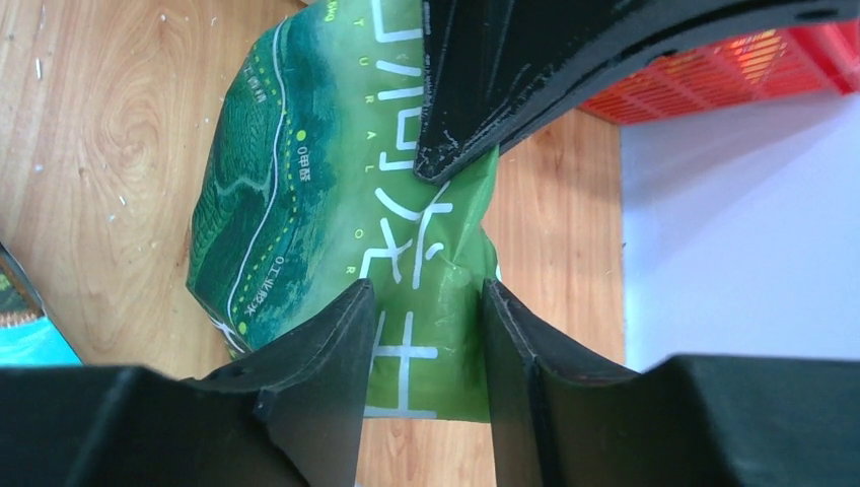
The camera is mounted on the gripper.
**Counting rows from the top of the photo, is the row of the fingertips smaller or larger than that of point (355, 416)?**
smaller

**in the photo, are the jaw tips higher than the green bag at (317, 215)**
no

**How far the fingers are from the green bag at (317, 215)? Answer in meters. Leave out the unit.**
0.055

